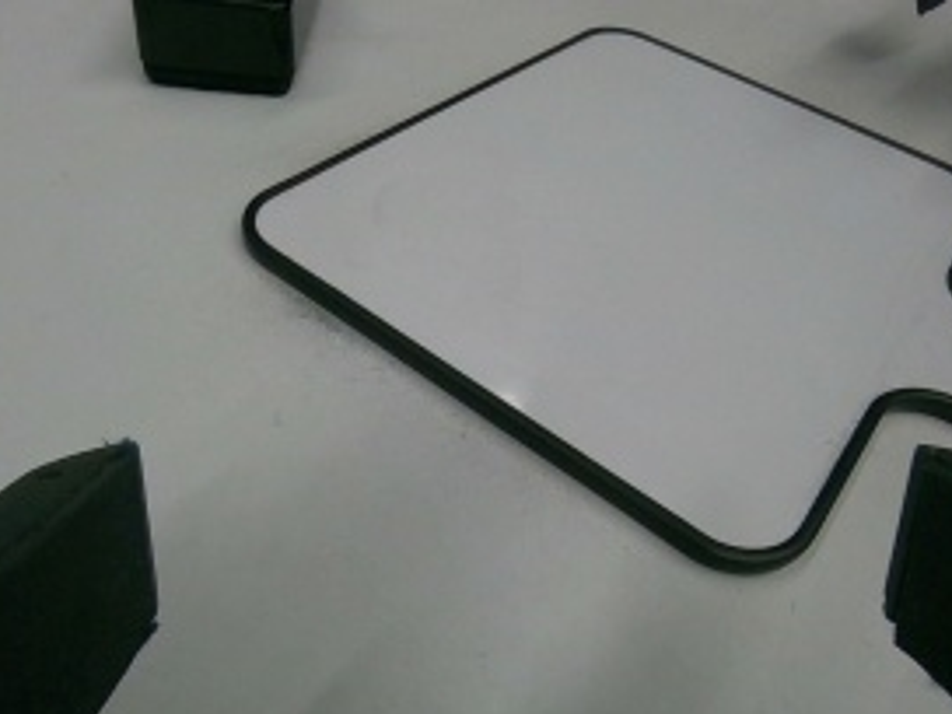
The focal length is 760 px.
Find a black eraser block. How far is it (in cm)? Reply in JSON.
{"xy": [218, 43], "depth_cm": 23.9}
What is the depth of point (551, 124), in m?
0.26
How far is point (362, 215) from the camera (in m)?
0.21
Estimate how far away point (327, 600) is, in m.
0.14
